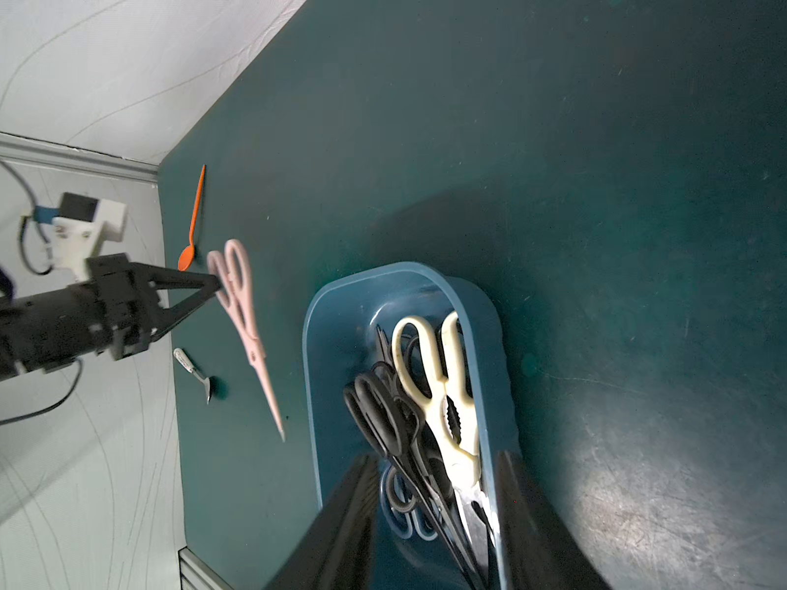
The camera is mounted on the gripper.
1. Say whether the blue storage box at 373,298 is left of the gripper. (Y/N)
Y
2. The blue storage box at 373,298 — depth in mm?
293mm
